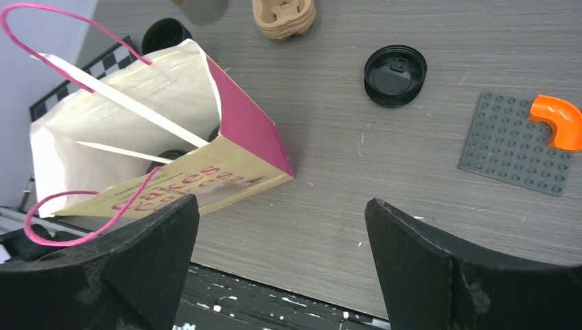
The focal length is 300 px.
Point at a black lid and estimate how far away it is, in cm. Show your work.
Pixel: (394, 69)
Opposite edges: (364, 76), (425, 76)
Span in the image = 425 - 364 = 61 px
Physical span: about 9.0 cm
Depth = focal length * physical span / span in the image = 300 * 9.0 / 61 = 44.3 cm
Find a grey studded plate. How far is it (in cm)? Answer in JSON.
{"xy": [508, 154], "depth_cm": 42.5}
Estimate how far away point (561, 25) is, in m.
0.451
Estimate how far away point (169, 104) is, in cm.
37.6
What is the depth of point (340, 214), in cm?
48.0
